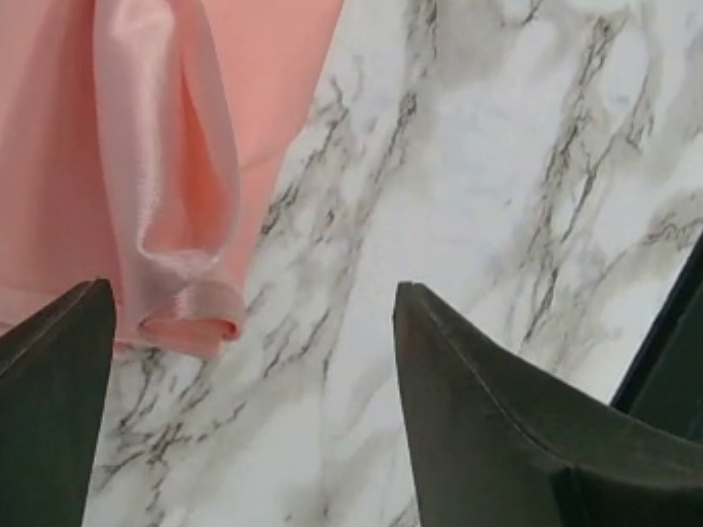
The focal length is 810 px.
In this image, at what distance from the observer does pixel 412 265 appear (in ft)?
0.92

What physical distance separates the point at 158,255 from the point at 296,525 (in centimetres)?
12.9

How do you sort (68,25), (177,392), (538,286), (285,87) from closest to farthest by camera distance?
(68,25), (285,87), (177,392), (538,286)

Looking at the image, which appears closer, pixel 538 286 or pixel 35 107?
pixel 35 107

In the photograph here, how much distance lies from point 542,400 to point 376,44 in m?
0.18

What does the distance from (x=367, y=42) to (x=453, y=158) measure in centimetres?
5.5

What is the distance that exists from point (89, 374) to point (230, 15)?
10.7 centimetres

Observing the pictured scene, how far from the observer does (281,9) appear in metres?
0.21

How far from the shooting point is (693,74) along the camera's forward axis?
13.54 inches

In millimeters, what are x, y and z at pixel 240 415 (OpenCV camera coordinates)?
(-35, 47, 254)

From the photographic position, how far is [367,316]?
27.4cm

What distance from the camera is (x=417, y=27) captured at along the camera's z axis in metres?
0.26

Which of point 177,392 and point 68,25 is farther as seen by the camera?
point 177,392

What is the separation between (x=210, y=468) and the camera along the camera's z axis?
253 millimetres

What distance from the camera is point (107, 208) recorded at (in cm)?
20.5

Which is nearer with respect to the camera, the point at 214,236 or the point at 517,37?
the point at 214,236

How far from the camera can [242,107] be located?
0.688 ft

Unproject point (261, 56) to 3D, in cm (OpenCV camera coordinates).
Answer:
(-2.4, -5.5, 21.0)

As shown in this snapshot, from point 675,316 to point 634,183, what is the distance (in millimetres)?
74

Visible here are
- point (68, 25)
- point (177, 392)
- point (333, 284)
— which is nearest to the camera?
point (68, 25)

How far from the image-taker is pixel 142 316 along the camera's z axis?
0.19 metres

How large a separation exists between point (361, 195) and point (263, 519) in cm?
11.1

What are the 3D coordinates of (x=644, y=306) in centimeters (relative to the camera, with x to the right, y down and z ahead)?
(12.6, 1.8, 36.0)
